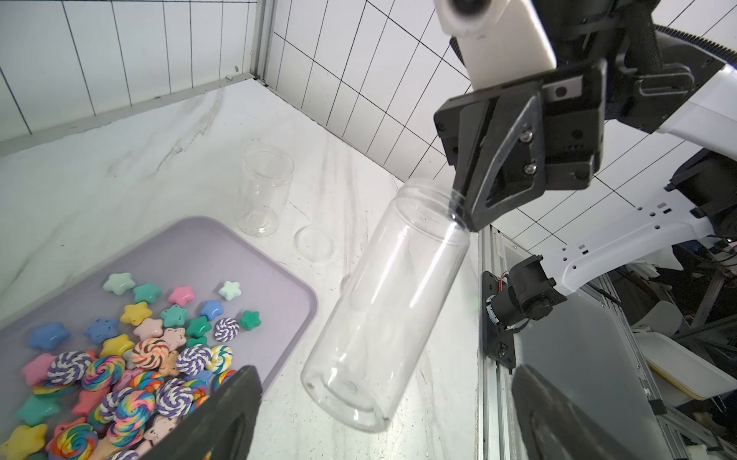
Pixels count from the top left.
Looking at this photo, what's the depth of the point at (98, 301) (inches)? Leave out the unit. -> 10.4
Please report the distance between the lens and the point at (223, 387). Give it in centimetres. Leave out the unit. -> 7.7
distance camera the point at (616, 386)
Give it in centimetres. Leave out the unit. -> 61.1
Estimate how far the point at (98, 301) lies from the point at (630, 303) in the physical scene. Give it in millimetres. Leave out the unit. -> 1489
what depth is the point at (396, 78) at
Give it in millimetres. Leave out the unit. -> 630
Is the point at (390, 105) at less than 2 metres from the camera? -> Yep
